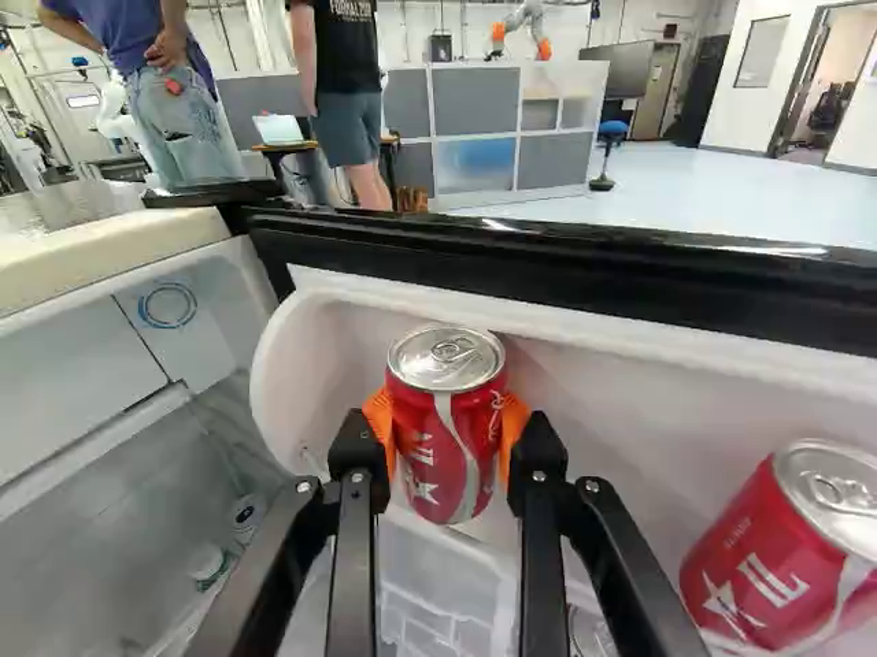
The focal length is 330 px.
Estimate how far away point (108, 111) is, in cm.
157.2
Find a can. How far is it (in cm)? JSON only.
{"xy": [444, 460], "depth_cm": 14.2}
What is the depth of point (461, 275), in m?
0.163
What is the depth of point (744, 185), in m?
3.790
